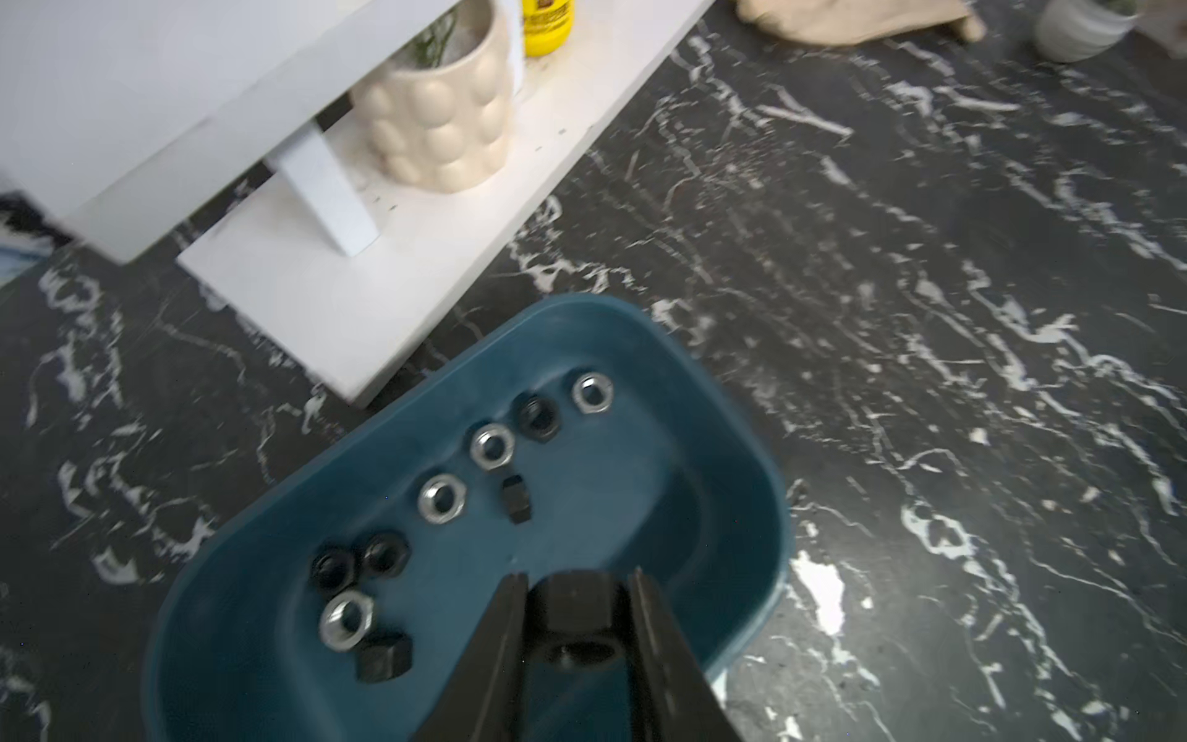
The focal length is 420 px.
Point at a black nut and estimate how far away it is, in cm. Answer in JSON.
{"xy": [385, 550], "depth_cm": 22.1}
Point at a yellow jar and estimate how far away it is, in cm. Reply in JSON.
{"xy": [546, 29], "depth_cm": 31.1}
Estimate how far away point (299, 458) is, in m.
0.24
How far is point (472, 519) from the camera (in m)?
0.23
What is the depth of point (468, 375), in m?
0.21
